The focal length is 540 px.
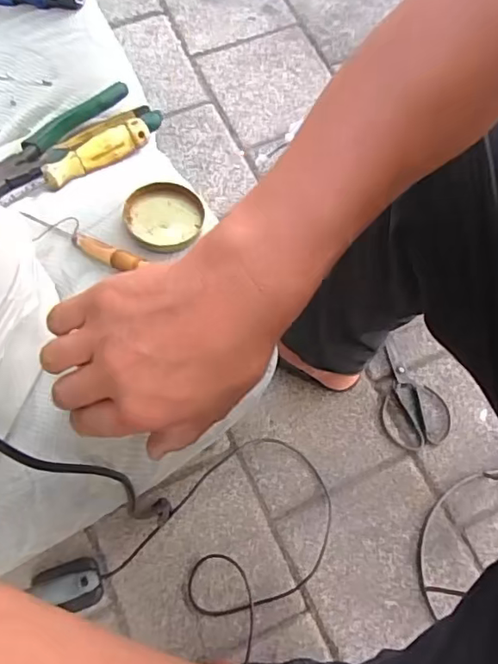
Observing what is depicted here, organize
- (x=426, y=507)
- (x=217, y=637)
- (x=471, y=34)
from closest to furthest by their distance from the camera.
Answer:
1. (x=471, y=34)
2. (x=217, y=637)
3. (x=426, y=507)

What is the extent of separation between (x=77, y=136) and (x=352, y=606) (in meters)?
0.709

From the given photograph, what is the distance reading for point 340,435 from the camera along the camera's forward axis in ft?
2.822

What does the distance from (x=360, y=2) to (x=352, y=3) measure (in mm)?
17

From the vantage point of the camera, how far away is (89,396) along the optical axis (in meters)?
0.323

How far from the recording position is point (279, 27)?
3.732 ft

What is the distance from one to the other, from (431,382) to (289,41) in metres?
0.738

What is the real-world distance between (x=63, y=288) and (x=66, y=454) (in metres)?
0.135

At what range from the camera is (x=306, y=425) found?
0.864 metres

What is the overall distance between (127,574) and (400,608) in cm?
39.2

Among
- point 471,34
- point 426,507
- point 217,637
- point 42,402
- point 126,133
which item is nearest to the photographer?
point 471,34

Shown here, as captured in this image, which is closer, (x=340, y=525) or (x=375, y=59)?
(x=375, y=59)

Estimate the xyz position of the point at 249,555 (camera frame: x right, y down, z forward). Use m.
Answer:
(-0.001, 0.330, 0.784)

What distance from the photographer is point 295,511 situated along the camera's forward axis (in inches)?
32.06

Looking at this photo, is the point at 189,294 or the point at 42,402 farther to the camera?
the point at 42,402

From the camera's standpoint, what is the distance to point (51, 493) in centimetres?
39.6

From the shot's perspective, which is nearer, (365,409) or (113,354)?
(113,354)

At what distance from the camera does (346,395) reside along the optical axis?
2.890ft

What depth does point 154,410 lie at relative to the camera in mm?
298

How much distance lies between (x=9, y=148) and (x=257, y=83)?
26.39 inches

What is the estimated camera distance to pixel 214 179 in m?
1.004

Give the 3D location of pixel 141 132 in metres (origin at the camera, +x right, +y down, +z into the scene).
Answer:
(-0.099, -0.179, 0.499)

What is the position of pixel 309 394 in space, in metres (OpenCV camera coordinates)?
(0.095, 0.105, 0.882)
